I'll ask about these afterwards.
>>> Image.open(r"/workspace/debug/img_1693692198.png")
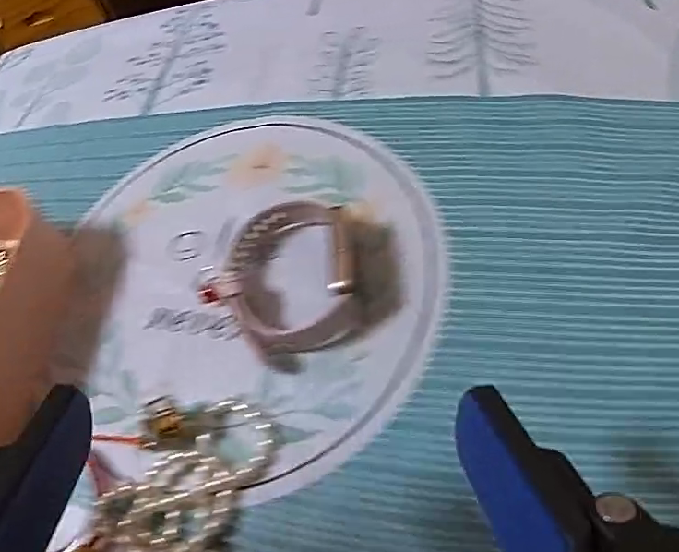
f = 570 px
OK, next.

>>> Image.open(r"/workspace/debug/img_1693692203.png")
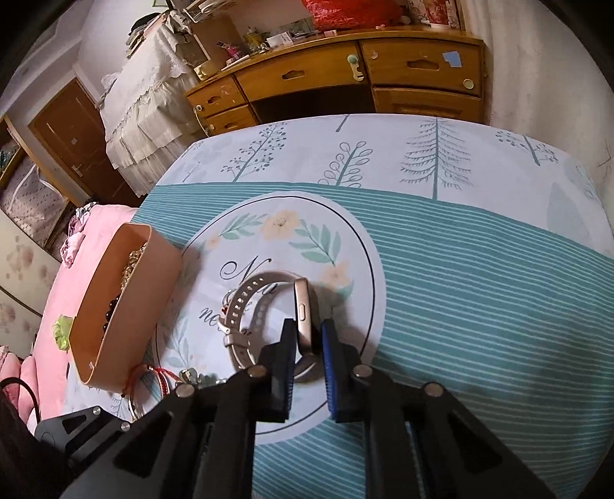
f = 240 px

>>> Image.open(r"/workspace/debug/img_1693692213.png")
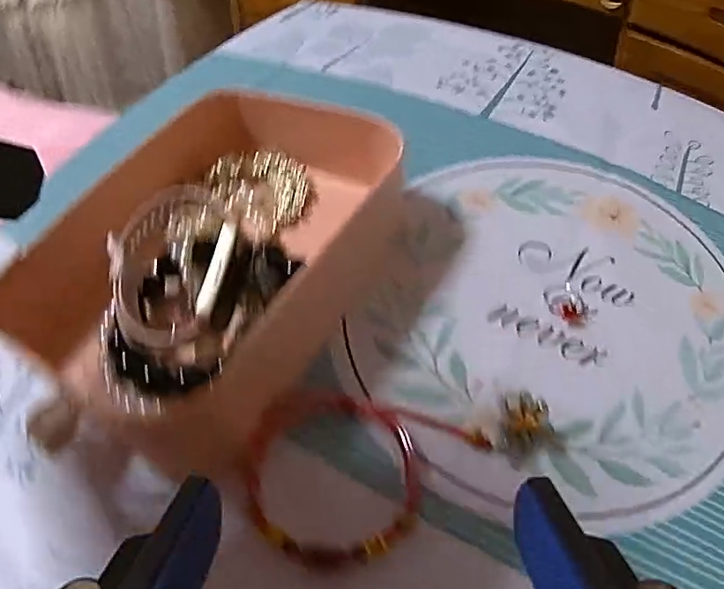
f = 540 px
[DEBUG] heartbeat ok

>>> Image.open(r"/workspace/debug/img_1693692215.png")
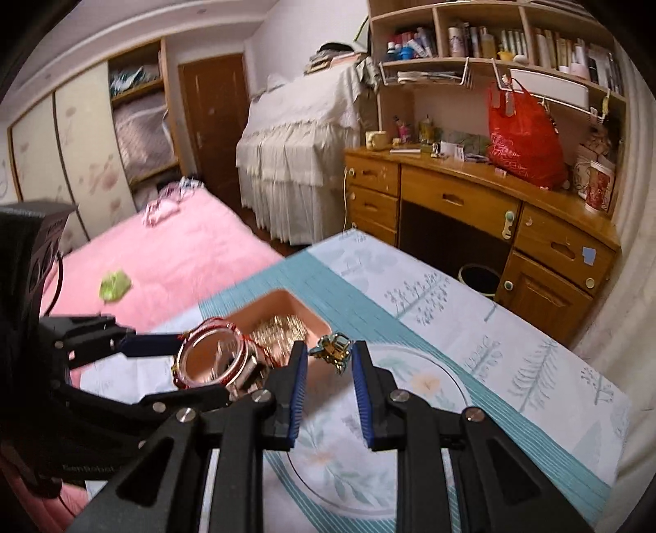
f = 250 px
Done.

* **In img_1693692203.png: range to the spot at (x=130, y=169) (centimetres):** 145.6
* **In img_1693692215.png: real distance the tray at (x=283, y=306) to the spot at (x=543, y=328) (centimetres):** 83.4
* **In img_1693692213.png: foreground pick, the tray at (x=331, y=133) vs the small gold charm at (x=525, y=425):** small gold charm
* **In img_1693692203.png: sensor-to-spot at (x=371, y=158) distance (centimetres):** 19.4
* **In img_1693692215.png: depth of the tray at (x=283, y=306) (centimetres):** 34.1
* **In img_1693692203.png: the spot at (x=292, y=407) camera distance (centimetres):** 11.6
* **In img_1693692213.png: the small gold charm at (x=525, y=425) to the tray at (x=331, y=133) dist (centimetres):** 16.9
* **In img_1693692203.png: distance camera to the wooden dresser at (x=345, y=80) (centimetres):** 54.9
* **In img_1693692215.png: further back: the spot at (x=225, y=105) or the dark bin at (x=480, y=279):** spot at (x=225, y=105)
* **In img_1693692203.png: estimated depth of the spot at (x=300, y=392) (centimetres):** 11.9
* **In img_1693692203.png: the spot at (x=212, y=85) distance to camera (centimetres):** 70.2
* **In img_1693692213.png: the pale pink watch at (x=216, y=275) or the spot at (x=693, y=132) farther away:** spot at (x=693, y=132)
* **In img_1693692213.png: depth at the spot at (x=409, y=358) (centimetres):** 21.3
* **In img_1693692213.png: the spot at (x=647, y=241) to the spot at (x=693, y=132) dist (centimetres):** 13.6
